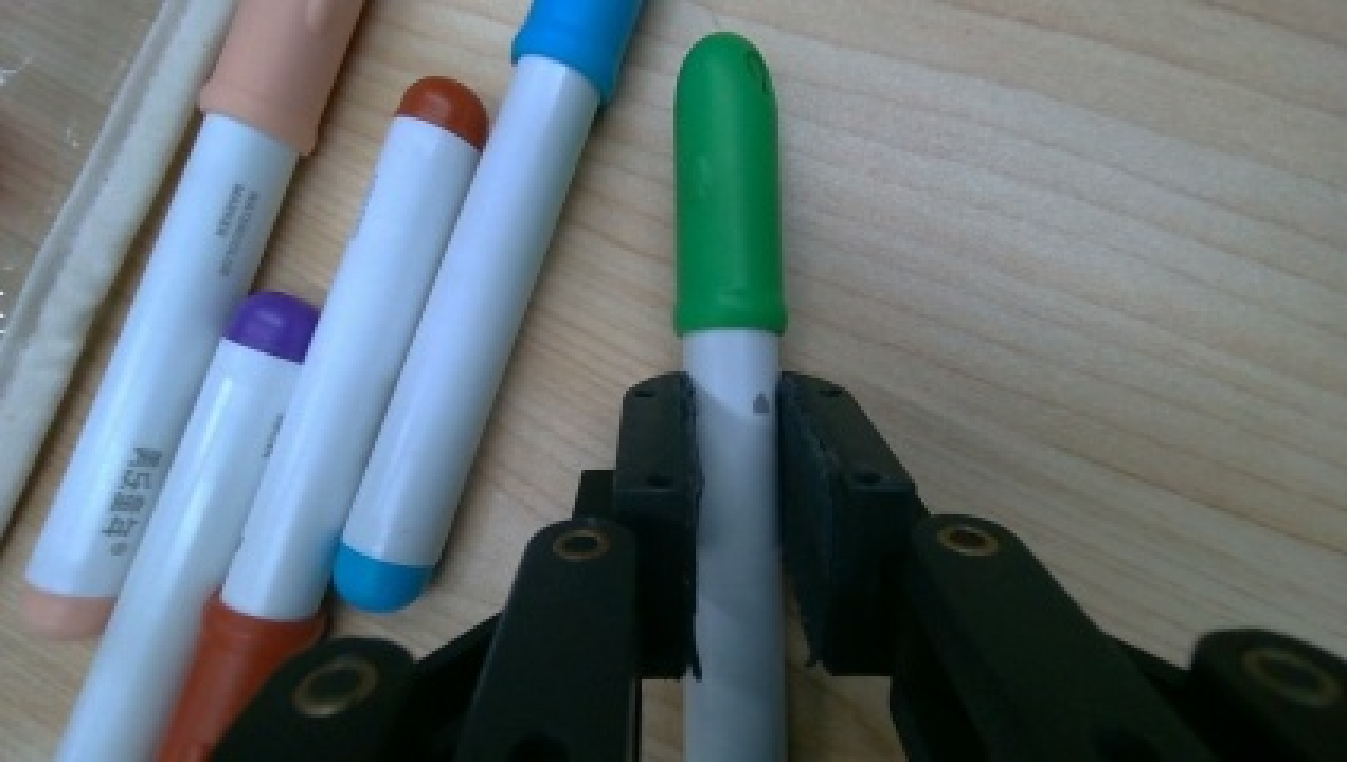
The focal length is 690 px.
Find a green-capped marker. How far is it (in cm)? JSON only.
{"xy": [732, 239], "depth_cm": 8.5}
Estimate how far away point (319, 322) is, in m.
0.110
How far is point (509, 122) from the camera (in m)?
0.107
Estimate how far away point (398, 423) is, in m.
0.105
